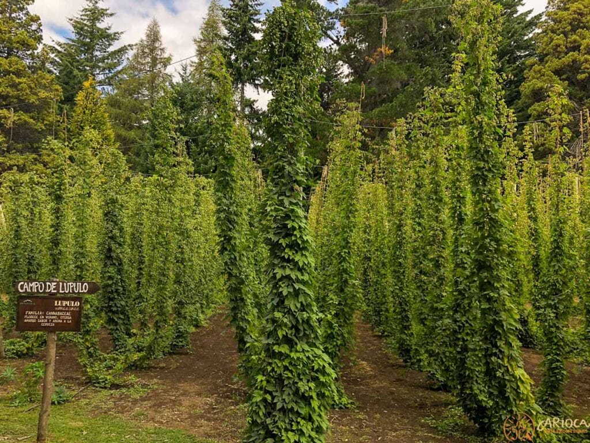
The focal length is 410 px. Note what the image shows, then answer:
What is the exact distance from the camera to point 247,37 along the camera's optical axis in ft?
87.4

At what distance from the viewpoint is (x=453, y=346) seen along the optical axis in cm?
605

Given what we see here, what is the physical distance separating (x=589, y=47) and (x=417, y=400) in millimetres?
23849

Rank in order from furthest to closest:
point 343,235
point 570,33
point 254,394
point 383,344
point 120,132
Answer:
point 120,132 → point 570,33 → point 383,344 → point 343,235 → point 254,394

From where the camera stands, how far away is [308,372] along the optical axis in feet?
15.4

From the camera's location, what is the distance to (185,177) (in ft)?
35.7

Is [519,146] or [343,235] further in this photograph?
[519,146]

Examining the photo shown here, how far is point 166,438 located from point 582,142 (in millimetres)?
12450

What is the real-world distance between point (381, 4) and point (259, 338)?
90.0 feet

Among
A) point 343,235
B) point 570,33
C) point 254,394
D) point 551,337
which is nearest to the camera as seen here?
point 254,394

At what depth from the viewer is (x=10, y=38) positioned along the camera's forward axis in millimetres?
23969

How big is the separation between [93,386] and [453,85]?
8366 millimetres

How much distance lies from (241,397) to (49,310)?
360 cm

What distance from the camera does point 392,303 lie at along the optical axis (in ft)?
29.2

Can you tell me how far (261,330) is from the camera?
16.0 feet

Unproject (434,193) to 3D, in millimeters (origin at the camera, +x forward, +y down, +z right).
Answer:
(6777, -463, 2313)

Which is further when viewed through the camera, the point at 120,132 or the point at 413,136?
the point at 120,132

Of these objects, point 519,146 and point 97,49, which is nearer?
point 519,146

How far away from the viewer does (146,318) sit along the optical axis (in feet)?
33.1

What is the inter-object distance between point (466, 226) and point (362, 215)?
571 centimetres

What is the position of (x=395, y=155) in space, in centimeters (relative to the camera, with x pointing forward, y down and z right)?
(912, -147, 224)

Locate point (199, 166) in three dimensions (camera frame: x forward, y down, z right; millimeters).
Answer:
(27281, -3666, -6392)

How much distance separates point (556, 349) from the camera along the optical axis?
5.99 m
